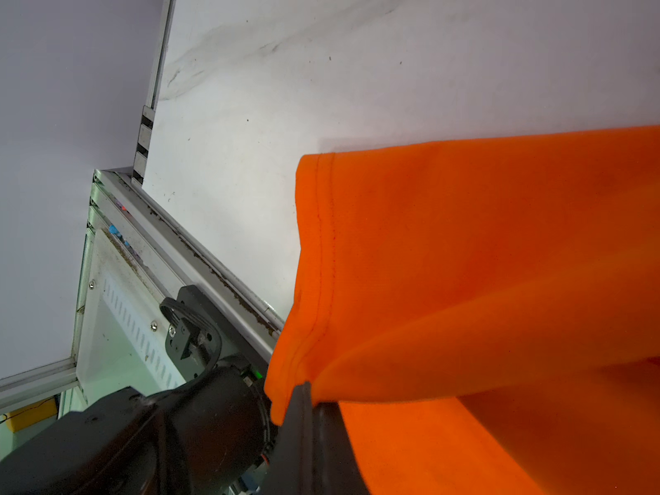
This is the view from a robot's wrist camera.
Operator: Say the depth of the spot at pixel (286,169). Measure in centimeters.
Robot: 17.4 cm
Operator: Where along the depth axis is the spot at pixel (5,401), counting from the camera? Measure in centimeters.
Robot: 34.8 cm
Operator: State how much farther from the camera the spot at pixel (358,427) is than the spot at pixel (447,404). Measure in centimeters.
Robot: 2.3 cm
